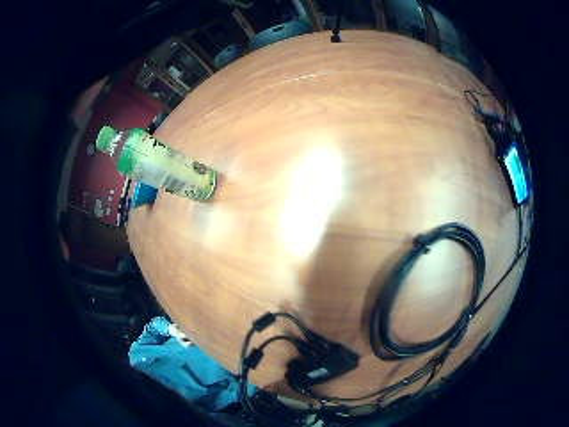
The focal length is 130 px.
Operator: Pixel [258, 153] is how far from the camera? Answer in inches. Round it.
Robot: 8 inches or so.
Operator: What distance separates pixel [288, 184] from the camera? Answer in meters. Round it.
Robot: Close to 0.16 meters.
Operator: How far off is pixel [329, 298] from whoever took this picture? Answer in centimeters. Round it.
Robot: Roughly 11 centimeters from the viewpoint.
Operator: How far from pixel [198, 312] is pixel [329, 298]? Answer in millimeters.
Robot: Around 236 millimeters, point to point.
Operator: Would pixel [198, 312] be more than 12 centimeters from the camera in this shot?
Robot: yep
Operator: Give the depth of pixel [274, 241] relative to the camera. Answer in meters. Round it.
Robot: Around 0.15 meters.
